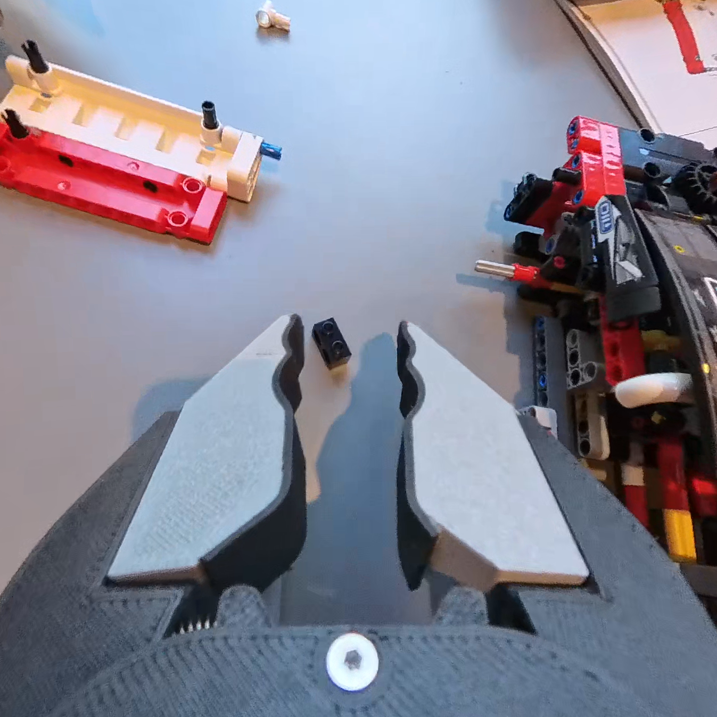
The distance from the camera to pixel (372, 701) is 5 centimeters.
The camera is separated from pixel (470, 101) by 22 centimeters.
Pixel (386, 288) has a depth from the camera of 18 centimeters.
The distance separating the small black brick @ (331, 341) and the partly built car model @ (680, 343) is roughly 10 centimeters.
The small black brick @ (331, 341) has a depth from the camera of 16 centimeters.
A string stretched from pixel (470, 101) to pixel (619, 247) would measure 13 centimeters.
